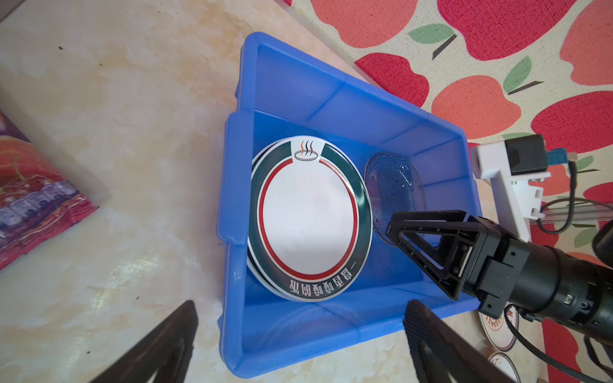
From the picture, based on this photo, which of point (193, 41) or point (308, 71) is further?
point (193, 41)

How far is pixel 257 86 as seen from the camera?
23.1cm

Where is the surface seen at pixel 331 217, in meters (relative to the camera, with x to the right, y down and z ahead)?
(0.039, 0.037, 0.283)

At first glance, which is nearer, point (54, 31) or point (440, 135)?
point (54, 31)

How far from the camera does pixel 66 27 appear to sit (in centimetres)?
19.9

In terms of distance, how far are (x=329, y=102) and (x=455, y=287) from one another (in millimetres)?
220

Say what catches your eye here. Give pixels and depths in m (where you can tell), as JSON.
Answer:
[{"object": "dark-rimmed plate", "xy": [310, 222], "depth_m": 0.265}, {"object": "purple packet", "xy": [33, 199]}, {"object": "clear glass plate", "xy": [393, 185]}]

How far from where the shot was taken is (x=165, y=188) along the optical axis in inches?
8.41

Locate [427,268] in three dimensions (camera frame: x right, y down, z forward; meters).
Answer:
(0.123, 0.075, 0.210)

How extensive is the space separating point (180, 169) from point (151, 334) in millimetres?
180

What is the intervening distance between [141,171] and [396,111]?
0.296m

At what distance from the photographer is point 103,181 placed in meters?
0.191

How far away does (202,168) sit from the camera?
0.234 meters

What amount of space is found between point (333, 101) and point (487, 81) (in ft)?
1.179

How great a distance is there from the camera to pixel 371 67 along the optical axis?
436mm

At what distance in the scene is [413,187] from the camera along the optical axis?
1.247ft

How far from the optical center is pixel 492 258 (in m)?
0.180
